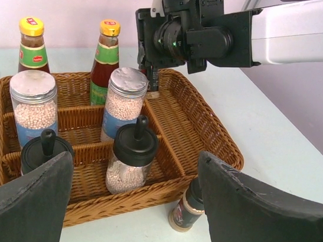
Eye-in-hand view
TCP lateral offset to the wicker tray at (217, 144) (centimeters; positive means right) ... 16
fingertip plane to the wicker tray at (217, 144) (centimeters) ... 20
